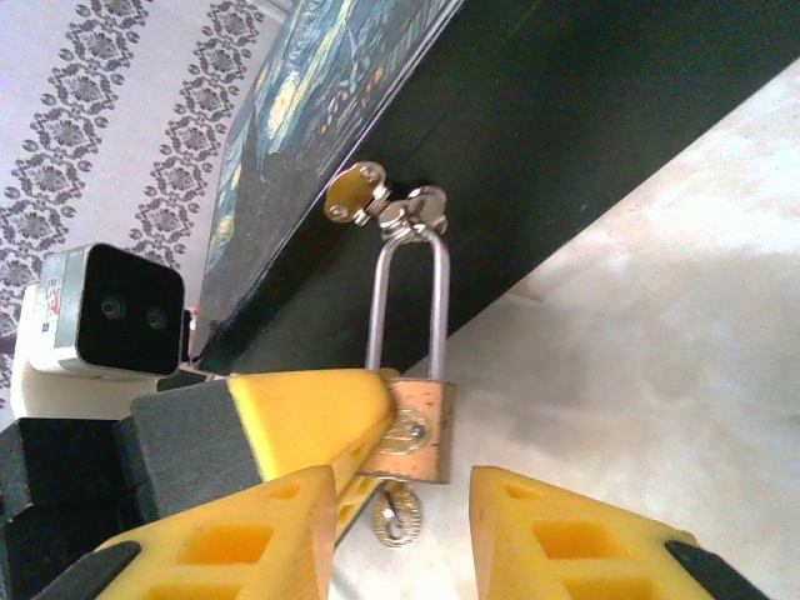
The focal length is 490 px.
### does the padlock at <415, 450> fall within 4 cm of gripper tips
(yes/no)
yes

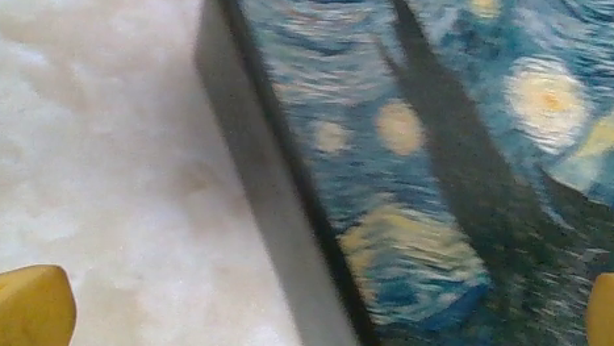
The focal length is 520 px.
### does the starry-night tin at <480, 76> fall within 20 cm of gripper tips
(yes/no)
yes

